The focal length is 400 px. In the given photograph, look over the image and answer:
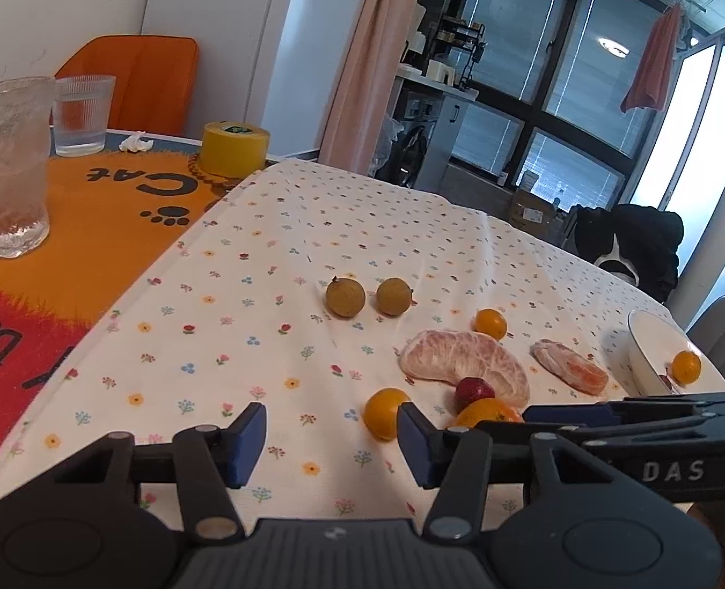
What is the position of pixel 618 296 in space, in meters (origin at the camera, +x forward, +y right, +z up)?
(0.502, 0.379, 0.002)

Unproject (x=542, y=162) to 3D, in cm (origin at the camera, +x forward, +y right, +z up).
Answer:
(254.7, 129.2, 95.2)

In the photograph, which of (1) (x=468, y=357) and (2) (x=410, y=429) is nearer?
(2) (x=410, y=429)

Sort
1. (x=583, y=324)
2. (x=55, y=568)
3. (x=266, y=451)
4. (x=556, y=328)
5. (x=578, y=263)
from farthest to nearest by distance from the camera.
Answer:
(x=578, y=263), (x=583, y=324), (x=556, y=328), (x=266, y=451), (x=55, y=568)

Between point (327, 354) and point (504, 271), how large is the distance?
0.267 m

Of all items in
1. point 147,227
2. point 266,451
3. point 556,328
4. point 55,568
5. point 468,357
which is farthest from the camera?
point 556,328

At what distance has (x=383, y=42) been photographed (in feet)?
3.444

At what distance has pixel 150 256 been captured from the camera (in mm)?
258

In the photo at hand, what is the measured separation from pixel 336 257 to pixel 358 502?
210 mm

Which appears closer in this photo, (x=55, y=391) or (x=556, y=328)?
(x=55, y=391)

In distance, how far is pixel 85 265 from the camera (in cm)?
22.8

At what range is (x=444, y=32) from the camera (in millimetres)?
2312

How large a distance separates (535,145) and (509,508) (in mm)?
2872

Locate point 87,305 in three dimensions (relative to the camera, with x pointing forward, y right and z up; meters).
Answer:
(0.200, -0.165, -0.004)

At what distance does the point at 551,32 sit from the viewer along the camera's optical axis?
83.21 inches

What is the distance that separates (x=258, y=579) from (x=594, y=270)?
64.6cm

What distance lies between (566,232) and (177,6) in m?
1.450

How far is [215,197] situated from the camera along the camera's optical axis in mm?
369

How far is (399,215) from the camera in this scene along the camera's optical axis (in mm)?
452

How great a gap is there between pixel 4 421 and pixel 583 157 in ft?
9.944

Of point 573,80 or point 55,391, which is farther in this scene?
point 573,80

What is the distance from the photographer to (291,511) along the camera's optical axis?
14.3cm

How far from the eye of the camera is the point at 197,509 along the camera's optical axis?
0.060 metres
